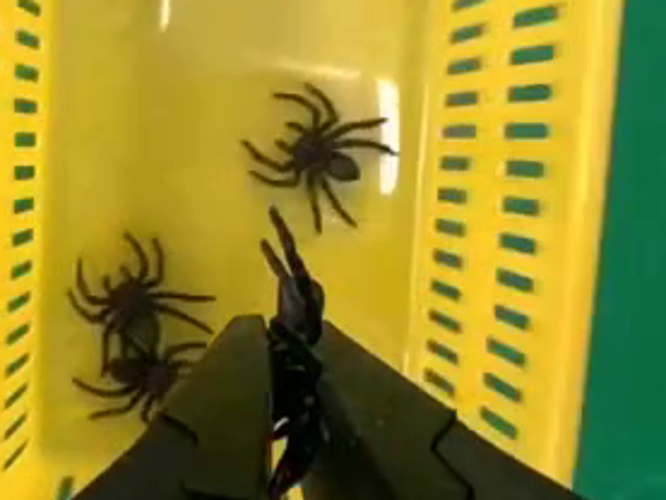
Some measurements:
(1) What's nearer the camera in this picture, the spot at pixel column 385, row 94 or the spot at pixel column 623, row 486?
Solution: The spot at pixel column 385, row 94
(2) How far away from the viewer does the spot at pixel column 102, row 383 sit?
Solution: 177 millimeters
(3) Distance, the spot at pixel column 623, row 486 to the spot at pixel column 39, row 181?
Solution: 162 millimeters
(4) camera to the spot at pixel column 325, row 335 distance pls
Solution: 100 millimeters
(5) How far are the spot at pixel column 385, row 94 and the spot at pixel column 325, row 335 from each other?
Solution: 95 millimeters
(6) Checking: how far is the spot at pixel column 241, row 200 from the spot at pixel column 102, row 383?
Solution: 54 millimeters
